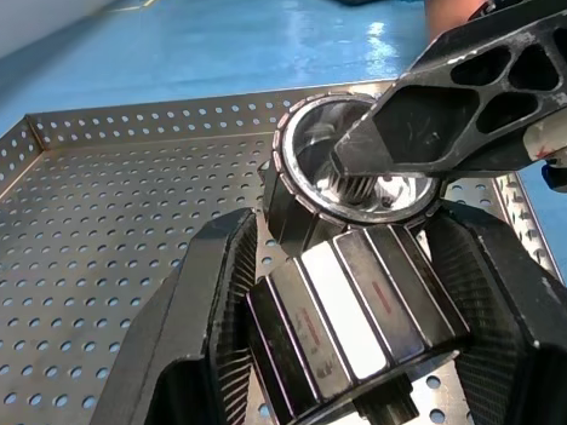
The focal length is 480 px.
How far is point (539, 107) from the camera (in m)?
0.081
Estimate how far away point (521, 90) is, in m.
0.081
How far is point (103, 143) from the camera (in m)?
0.419
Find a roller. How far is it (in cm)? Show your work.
Location: (349, 315)
Opposite edges: (261, 383), (445, 292)
Span in pixels = sqrt((445 - 261)^2 + (383 - 292)^2) = 205 px
True span ≈ 3.4 cm
Depth = focal length * true span / span in pixels = 480 * 3.4 / 205 = 8.0 cm
